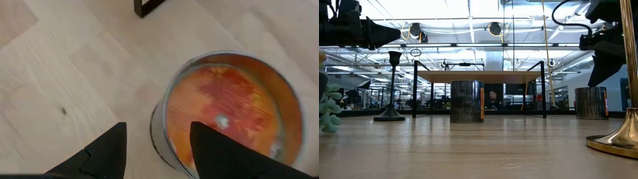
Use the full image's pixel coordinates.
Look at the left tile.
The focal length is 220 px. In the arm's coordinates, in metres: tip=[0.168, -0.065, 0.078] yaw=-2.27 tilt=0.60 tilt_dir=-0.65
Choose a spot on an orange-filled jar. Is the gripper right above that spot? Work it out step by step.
Orange-filled jar: pixel (226, 116)
Spot straight below the gripper: (152, 139)
Error right in the picture ≈ 0.045 m
Error up in the picture ≈ 0.012 m
Picture right, in the arm's axes = (cos(yaw), sin(yaw)) = (cos(-2.27), sin(-2.27)) = (-0.644, -0.765)
Picture up, in the arm's axes = (-sin(yaw), cos(yaw)) = (0.765, -0.644)
Move = error right × picture right + error up × picture up = 0.045 × (-0.644, -0.765) + 0.012 × (0.765, -0.644) = (-0.020, -0.042) m
Goal = tip + move = (0.168, -0.065) + (-0.020, -0.042) = (0.148, -0.107) m
Length of the move = √((-0.020)² + (-0.042)²) = 0.047 m
Lined up (within 0.02 m)? 0.047 ≥ 0.02, so no
